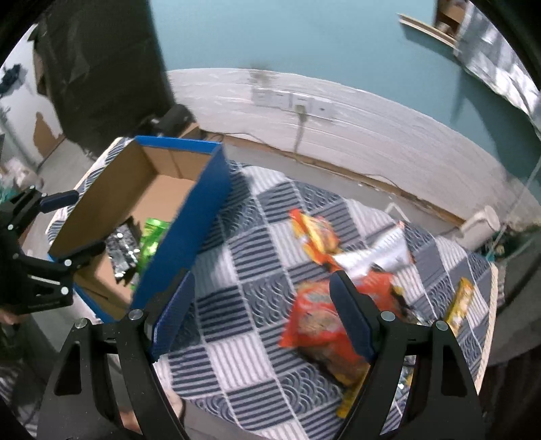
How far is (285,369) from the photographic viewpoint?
0.759 feet

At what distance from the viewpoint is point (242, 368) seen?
0.752ft

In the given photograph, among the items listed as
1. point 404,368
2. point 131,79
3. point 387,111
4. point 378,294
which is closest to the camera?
point 378,294

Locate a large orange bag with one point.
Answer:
[318,322]

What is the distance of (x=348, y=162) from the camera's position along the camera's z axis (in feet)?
2.731

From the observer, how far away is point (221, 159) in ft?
1.068

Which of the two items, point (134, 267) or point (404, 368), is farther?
point (134, 267)

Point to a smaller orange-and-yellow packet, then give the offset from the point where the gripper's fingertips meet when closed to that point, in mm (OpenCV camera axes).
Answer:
[316, 237], offset (71, -13, 140)

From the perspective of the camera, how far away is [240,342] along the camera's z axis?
24.9 cm

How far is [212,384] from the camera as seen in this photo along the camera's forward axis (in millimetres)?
210

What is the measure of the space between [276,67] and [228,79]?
0.236m

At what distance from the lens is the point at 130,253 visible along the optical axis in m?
0.304

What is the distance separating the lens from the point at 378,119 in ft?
1.990

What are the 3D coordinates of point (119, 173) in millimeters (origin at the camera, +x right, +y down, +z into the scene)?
(-293, -94, 349)

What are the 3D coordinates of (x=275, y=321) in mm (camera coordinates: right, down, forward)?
(19, 144, 269)

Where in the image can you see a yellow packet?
[462, 303]

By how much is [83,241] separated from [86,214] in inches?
2.11

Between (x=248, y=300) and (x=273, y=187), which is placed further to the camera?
(x=273, y=187)

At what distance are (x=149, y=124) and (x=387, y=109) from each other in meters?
1.066

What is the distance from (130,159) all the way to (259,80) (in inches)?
23.61

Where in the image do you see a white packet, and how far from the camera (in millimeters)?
[379,254], 257 millimeters
